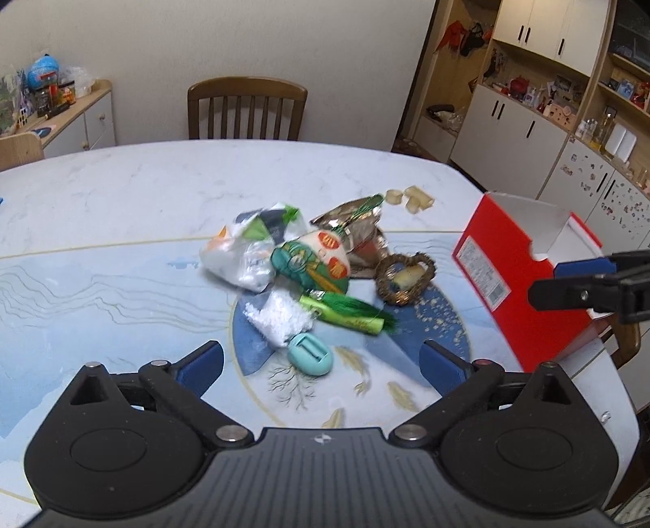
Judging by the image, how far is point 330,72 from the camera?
1055mm

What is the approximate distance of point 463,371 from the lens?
0.093 meters

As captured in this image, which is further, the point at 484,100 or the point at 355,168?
the point at 484,100

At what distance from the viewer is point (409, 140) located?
9.546 feet

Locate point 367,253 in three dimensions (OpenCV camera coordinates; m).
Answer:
(0.050, -0.018, 0.331)

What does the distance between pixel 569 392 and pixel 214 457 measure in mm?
96

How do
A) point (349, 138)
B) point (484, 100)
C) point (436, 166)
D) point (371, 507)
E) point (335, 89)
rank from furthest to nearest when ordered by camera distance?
point (484, 100) > point (349, 138) > point (335, 89) > point (436, 166) > point (371, 507)

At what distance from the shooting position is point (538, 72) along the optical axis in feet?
5.310

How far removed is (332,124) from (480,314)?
3.791ft

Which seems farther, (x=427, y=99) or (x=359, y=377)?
(x=427, y=99)

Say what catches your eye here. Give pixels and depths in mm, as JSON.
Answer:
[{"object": "small oval case", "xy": [311, 355], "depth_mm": 234}]

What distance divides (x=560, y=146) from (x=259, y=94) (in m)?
1.886

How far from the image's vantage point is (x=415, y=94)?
8.826ft

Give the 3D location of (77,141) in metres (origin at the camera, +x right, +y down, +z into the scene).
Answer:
(-0.694, -0.366, 0.596)

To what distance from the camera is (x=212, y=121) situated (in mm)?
1004

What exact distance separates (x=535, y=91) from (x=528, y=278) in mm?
2585

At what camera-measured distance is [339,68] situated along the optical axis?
1.051m

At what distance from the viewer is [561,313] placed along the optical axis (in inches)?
9.19
